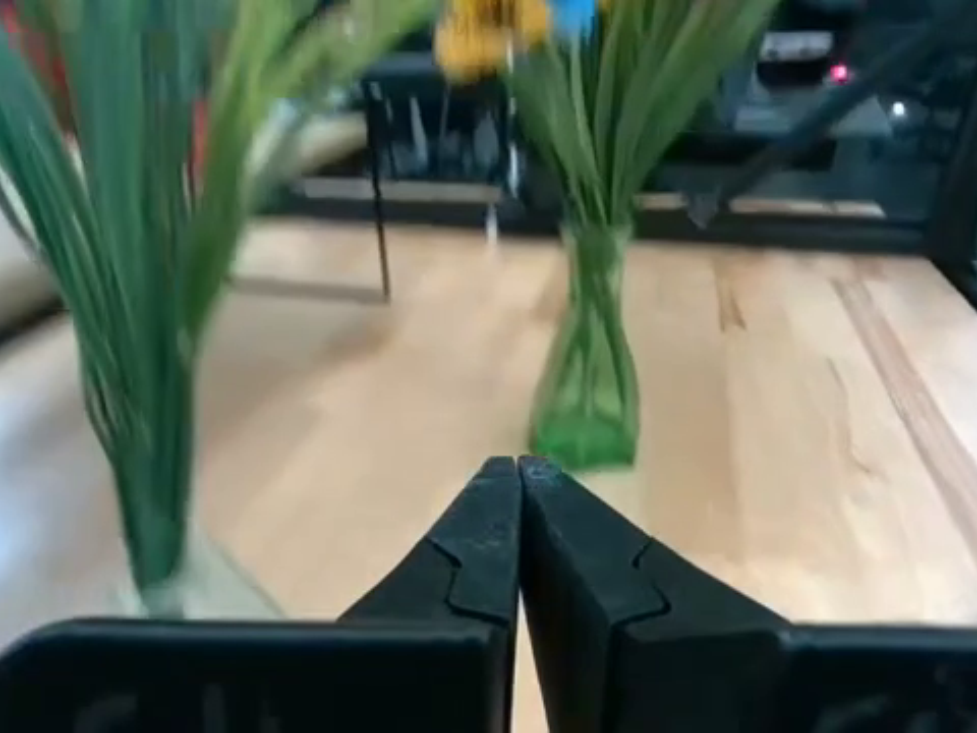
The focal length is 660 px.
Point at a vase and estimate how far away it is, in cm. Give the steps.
Pixel: (587, 389)
Edge pixels: (584, 222), (584, 469)
Size in pixels = 469 - 222 = 247 px
Actual size: about 13.0 cm
Distance = focal length * actual size / size in pixels = 660 * 13.0 / 247 = 34.7 cm
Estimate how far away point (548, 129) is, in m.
0.279
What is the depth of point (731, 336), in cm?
48.6
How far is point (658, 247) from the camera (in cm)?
65.8
